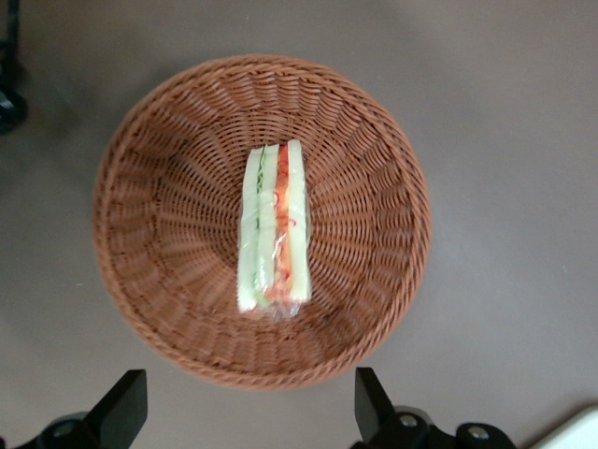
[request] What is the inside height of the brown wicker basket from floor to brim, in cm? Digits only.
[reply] 4.9
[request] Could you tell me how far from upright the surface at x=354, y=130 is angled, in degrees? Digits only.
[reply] 38
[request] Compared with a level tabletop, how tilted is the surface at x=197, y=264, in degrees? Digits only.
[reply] 16
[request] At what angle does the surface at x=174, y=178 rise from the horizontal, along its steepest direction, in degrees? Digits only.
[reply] 25
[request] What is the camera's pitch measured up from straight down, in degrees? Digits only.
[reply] 8
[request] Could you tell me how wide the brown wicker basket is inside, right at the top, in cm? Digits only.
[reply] 26.2
